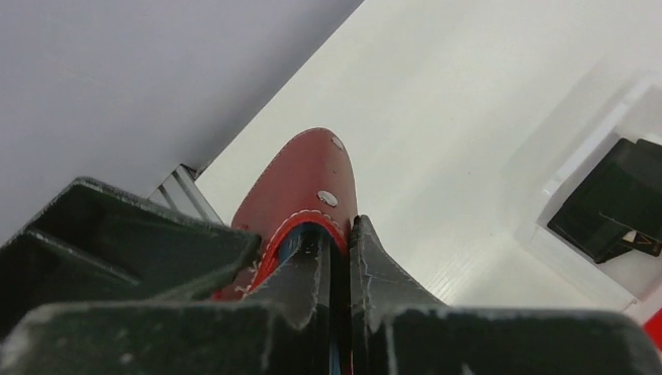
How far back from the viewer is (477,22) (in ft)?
1.74

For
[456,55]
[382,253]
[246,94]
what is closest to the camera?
[382,253]

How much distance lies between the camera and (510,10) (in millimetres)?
518

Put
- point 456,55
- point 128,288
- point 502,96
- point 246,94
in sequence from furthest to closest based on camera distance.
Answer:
point 246,94 → point 456,55 → point 502,96 → point 128,288

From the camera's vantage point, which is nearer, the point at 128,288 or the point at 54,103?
the point at 128,288

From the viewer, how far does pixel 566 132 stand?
0.45 m

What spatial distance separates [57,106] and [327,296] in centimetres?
52.8

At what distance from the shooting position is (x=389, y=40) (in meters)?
0.58

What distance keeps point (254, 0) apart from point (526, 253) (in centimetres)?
44.6

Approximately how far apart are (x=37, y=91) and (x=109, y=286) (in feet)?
1.46

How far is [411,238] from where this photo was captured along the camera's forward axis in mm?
479

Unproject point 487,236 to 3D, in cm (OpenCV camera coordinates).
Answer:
(16.2, 5.0, 44.6)

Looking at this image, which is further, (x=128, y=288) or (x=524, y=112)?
(x=524, y=112)

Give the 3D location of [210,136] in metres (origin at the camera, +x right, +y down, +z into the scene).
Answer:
(-0.181, -0.077, 0.664)

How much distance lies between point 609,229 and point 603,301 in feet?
0.23

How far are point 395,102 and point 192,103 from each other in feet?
0.92

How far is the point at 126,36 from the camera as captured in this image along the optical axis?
49.5cm

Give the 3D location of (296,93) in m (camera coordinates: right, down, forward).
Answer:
(-0.048, -0.133, 0.615)

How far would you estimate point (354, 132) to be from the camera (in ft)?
1.82

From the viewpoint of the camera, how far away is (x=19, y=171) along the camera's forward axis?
0.52 metres

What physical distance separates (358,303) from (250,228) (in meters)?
0.07

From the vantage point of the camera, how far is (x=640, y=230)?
1.231 ft

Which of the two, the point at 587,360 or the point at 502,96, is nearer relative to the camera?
the point at 587,360
